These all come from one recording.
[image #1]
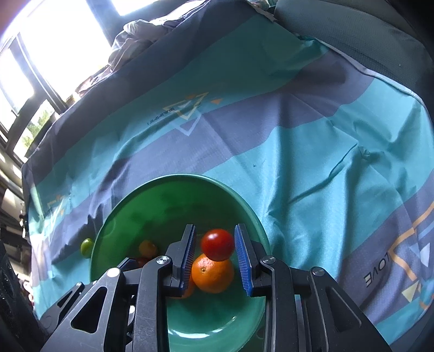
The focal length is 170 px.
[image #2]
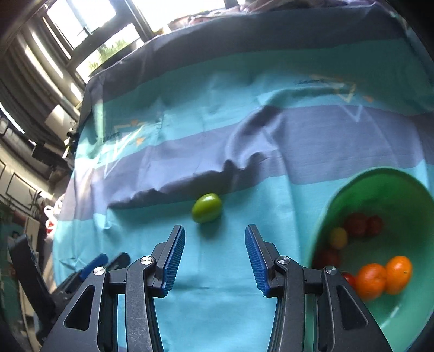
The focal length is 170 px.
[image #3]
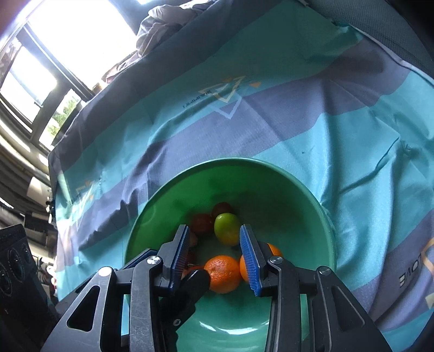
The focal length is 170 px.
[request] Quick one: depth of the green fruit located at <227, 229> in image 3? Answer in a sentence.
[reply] Its depth is about 17.5 centimeters.
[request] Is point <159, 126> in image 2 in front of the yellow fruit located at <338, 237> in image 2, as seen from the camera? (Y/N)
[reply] N
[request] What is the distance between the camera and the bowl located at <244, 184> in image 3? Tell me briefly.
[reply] Approximately 18.5 centimeters.
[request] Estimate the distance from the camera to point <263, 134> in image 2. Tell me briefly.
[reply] 24.8 centimeters from the camera.
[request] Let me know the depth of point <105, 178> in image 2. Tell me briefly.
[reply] 36.1 centimeters or so.
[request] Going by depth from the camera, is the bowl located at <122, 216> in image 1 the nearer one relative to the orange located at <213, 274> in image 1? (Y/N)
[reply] N
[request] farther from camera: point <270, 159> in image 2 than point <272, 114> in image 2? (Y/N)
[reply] N
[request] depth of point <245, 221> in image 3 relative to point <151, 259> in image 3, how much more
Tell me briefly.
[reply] 12.6 centimeters, approximately.
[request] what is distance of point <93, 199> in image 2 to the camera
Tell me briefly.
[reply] About 32.2 centimeters.
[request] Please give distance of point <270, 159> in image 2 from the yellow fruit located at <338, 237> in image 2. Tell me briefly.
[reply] 12.5 centimeters
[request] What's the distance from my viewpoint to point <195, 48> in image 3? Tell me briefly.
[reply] Approximately 37.4 centimeters.
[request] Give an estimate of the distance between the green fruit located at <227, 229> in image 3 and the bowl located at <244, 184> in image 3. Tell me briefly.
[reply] About 5.3 centimeters, straight-line.
